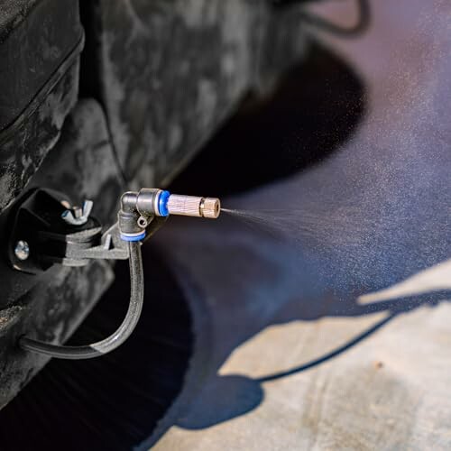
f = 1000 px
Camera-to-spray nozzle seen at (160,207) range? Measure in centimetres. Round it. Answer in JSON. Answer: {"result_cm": 50}
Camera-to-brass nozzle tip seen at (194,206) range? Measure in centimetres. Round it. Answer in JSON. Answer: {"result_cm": 50}
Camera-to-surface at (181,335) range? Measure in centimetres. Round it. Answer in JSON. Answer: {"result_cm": 70}
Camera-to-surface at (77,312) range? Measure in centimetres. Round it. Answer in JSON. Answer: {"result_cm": 59}
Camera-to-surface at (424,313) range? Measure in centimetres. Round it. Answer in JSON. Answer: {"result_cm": 68}
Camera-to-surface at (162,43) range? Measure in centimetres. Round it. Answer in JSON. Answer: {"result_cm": 68}
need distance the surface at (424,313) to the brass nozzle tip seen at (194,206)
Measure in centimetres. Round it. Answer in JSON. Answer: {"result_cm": 25}
